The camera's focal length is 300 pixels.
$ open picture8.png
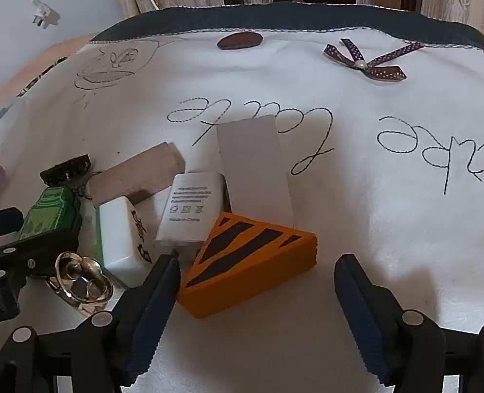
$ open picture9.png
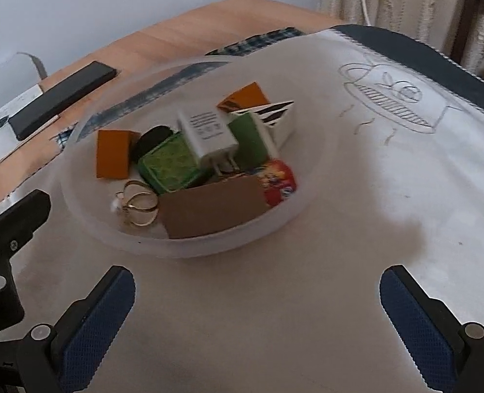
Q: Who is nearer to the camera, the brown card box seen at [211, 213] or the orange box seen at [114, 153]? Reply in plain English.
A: The brown card box is nearer the lens.
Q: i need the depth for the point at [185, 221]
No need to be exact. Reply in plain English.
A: Somewhere near 165 millimeters.
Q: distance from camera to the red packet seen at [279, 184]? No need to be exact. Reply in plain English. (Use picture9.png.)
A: Somewhere near 190 millimeters.
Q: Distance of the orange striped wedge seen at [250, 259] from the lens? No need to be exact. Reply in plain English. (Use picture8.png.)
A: That's 111 millimeters.
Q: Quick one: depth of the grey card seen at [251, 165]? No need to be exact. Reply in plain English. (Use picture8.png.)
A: 142 millimeters from the camera.
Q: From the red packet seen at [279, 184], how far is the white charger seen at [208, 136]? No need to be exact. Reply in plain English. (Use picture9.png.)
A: Roughly 57 millimeters.
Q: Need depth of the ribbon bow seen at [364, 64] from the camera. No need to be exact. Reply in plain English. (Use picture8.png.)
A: 220 millimeters, roughly.
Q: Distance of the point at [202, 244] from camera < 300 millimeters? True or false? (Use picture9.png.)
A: true
